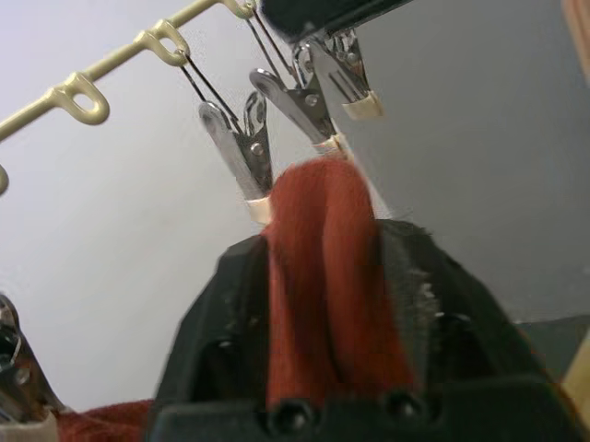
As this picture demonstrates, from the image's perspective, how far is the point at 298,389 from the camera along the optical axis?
0.096 metres

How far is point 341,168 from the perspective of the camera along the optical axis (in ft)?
0.352

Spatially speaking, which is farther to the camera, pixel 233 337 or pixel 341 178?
pixel 341 178

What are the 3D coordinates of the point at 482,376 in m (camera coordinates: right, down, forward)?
(0.034, 0.030, 0.068)

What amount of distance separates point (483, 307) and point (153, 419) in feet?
0.211

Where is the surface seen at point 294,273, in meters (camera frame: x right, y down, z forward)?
(-0.001, 0.015, 0.101)

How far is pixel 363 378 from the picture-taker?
0.306 ft

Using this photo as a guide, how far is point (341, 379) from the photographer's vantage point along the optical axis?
9.7 cm

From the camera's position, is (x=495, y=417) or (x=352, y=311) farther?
(x=352, y=311)

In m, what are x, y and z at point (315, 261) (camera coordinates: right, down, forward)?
(0.005, 0.012, 0.101)

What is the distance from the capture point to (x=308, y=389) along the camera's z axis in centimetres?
9.6

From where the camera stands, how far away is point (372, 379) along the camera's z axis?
0.092 meters

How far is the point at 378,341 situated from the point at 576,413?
4.3 cm

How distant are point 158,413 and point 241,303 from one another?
2.4cm

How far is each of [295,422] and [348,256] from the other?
46mm

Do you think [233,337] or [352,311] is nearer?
[233,337]

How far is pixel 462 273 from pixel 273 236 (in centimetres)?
5.0

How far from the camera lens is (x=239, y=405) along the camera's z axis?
6.3 cm

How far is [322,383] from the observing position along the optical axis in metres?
0.097

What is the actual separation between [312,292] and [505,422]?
0.180 ft

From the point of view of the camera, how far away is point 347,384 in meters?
0.095
